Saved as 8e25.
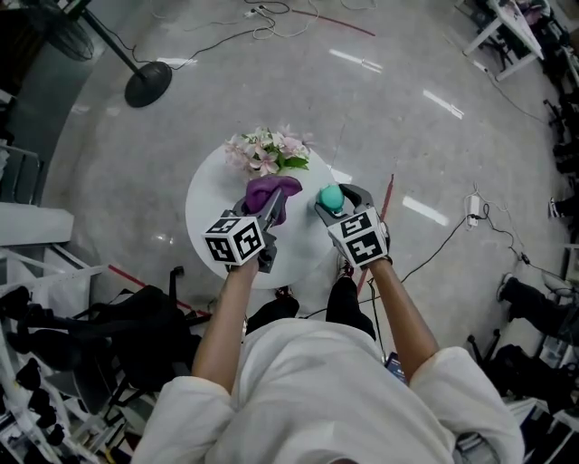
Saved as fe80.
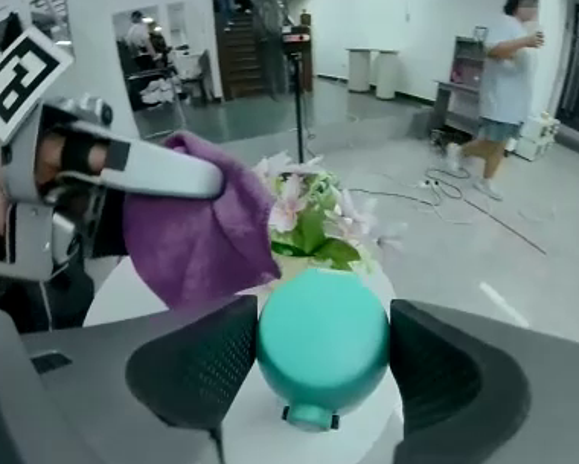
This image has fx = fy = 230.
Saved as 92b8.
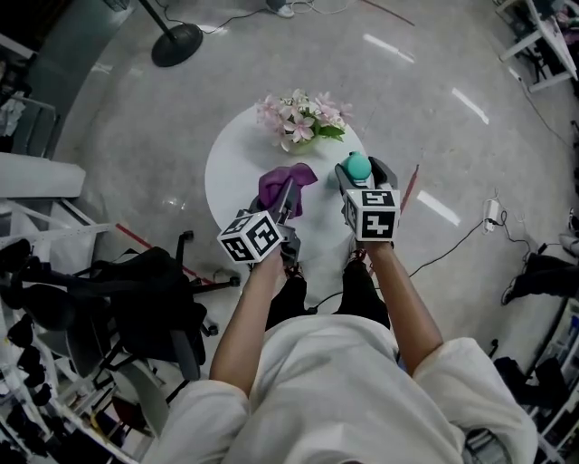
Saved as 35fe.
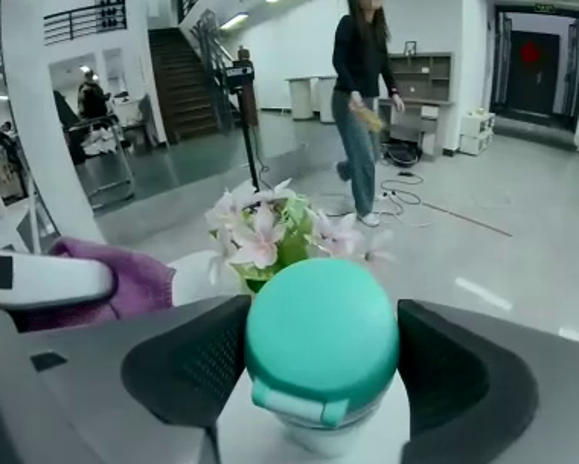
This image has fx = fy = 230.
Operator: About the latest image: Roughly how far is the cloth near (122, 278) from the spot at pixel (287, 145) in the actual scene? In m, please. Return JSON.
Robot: {"result_m": 2.474}
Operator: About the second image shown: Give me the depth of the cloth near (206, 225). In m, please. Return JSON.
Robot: {"result_m": 0.153}
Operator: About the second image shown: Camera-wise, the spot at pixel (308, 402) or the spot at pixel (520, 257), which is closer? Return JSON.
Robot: {"result": "spot at pixel (308, 402)"}
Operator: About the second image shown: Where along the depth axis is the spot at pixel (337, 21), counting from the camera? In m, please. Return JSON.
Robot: {"result_m": 3.436}
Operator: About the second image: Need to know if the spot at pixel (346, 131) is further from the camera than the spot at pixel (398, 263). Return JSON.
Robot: {"result": true}
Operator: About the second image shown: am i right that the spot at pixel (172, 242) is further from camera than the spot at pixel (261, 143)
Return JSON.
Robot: {"result": false}
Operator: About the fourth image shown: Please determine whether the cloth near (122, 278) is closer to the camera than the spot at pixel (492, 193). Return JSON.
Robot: {"result": true}
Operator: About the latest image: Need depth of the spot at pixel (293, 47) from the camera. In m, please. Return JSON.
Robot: {"result_m": 3.580}
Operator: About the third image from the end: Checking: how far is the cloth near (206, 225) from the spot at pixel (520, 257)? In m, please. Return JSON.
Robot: {"result_m": 1.704}
